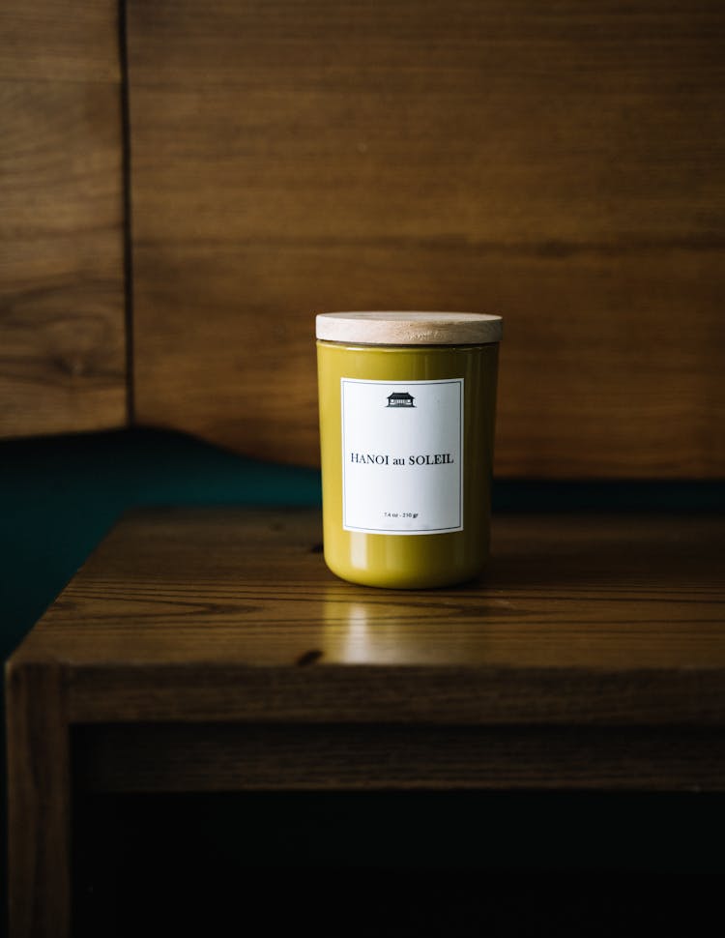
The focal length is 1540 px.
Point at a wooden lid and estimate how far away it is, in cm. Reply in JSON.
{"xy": [409, 328], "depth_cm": 63.1}
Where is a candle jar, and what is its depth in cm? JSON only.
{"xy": [407, 444], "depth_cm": 64.0}
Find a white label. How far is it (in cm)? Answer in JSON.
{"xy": [402, 455], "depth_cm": 64.1}
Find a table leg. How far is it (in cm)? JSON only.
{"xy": [39, 801], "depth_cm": 57.6}
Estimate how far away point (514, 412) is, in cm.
80.2
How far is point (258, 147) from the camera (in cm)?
77.8
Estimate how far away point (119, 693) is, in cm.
57.4
